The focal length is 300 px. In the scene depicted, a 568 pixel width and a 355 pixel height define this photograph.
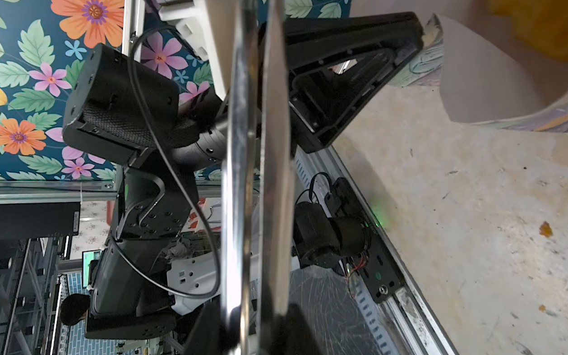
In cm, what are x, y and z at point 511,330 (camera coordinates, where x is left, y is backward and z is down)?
(-24.2, -38.0, 15.3)

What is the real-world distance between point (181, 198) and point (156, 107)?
81mm

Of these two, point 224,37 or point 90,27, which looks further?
point 90,27

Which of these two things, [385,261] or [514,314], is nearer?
[514,314]

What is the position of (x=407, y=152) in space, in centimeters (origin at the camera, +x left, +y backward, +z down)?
(-18.0, -48.0, -3.7)

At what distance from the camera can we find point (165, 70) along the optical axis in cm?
54.6

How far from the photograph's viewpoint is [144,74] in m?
0.187

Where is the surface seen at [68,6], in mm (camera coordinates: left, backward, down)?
(325, -398, -240)

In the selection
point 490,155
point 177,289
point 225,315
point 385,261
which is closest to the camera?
point 225,315

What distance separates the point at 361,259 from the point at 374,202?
9.1 cm

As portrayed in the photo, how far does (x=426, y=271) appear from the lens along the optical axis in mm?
462

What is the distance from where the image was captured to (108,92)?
0.562 feet

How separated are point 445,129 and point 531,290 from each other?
186mm

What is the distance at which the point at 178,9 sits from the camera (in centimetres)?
14.9

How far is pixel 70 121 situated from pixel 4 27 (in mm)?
391

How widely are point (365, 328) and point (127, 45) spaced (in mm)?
585

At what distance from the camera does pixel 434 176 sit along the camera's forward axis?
0.446 m

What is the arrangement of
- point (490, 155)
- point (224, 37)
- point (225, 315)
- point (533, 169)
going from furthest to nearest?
point (490, 155) → point (533, 169) → point (224, 37) → point (225, 315)

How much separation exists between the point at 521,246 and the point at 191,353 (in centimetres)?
40.1

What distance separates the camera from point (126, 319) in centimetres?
38.7

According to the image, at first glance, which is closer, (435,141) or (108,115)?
(108,115)

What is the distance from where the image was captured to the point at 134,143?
204 mm

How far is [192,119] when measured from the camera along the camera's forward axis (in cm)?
21.8
